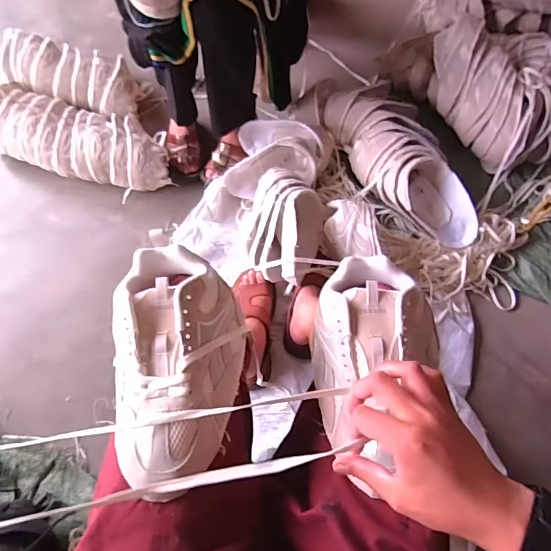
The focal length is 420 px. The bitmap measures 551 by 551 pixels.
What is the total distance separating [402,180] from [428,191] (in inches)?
4.32

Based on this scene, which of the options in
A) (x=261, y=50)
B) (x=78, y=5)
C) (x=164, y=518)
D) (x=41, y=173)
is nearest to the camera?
(x=164, y=518)

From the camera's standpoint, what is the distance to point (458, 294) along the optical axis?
3.303 ft

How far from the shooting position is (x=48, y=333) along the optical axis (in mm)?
941

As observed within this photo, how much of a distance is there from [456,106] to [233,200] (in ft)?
2.15

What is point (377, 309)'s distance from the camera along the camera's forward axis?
1.452ft

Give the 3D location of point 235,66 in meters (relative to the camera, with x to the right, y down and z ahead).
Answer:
(-0.085, -0.442, 0.896)

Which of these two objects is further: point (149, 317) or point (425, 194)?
point (425, 194)

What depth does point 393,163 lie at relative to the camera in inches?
40.32

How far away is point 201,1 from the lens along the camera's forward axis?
739 millimetres

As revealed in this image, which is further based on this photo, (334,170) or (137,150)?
(334,170)

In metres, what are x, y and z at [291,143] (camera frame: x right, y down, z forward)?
(0.040, -0.322, 1.024)

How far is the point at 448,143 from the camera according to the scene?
47.45 inches

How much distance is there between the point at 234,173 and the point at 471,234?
606 millimetres

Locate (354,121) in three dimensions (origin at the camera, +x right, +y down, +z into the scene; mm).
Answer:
(205, -397, 1089)

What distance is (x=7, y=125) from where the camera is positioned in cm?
104.9

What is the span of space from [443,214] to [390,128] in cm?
25.4

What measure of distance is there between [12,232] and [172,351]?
926mm

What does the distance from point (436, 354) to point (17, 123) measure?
110.1cm

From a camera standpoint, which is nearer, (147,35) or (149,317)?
(149,317)

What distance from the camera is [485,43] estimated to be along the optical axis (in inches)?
41.18

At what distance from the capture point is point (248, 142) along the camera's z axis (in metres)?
1.13

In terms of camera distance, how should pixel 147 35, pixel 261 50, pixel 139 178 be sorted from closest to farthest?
pixel 147 35 < pixel 261 50 < pixel 139 178
